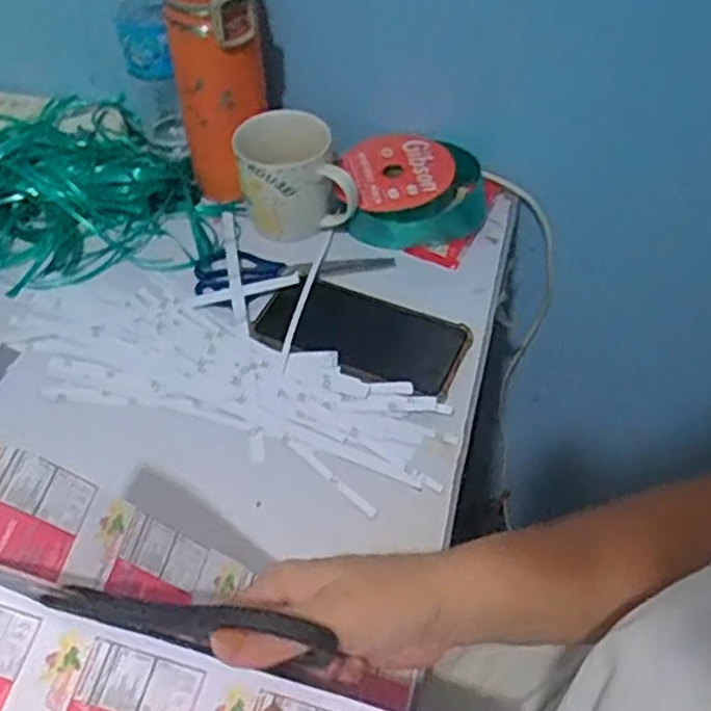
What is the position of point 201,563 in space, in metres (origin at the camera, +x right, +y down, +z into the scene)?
(-0.082, 0.111, 0.403)

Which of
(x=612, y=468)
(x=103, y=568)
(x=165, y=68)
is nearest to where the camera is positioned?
(x=103, y=568)

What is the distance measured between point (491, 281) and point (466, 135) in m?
0.14

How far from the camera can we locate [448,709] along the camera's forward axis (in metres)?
0.48

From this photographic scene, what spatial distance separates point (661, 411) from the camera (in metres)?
0.94

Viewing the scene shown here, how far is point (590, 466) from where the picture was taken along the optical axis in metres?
1.05

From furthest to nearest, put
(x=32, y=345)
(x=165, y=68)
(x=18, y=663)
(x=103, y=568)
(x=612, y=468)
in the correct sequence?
(x=612, y=468)
(x=165, y=68)
(x=32, y=345)
(x=103, y=568)
(x=18, y=663)

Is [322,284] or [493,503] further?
[493,503]

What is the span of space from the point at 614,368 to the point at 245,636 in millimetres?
700

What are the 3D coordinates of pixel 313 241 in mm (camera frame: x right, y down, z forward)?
(-38, -103, 688)

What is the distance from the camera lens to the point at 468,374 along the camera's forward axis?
0.60 metres

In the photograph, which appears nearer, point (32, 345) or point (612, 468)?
point (32, 345)

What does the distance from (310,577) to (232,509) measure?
0.19 metres

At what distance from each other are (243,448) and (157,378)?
3.76 inches

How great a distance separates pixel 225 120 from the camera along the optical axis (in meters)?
0.69

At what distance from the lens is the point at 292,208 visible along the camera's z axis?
2.209 feet

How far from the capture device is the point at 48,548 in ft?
1.13

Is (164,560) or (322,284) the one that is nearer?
(164,560)

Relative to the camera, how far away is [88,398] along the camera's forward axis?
0.59m

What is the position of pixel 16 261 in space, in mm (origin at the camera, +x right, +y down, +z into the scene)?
(-309, -86, 690)

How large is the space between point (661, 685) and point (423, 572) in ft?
0.35

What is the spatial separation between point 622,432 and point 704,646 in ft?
2.43

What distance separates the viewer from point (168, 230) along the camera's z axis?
28.02 inches
